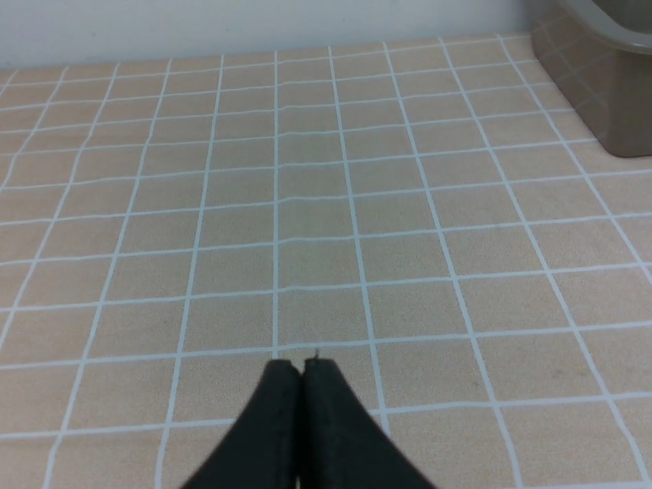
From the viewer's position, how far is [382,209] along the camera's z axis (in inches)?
14.45

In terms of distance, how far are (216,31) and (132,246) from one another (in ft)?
0.909

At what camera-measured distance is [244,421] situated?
89 millimetres

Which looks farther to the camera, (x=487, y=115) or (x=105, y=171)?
(x=487, y=115)

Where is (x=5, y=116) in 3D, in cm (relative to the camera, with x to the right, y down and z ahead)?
(-25.0, -10.0, 46.7)

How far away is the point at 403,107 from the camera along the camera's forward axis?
0.452 m

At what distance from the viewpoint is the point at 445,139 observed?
41.9 cm

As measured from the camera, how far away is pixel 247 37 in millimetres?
553

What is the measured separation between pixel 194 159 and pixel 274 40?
19.5cm

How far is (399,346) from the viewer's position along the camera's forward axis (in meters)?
0.291

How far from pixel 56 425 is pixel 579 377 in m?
0.230

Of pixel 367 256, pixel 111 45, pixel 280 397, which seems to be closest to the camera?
pixel 280 397

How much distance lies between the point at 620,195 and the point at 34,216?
1.150ft

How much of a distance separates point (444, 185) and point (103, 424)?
236mm

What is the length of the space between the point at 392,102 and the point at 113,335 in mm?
268

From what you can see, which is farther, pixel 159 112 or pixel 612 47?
pixel 159 112

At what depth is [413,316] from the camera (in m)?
0.305

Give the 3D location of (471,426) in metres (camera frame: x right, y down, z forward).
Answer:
(0.060, 0.076, 0.259)

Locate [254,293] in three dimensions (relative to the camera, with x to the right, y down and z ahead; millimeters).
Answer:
(-38, 26, 320)

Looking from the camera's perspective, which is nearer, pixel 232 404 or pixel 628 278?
pixel 232 404

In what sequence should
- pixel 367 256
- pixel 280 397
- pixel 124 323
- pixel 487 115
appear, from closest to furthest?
pixel 280 397, pixel 124 323, pixel 367 256, pixel 487 115

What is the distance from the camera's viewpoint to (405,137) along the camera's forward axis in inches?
16.63

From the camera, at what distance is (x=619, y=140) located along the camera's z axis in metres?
0.394
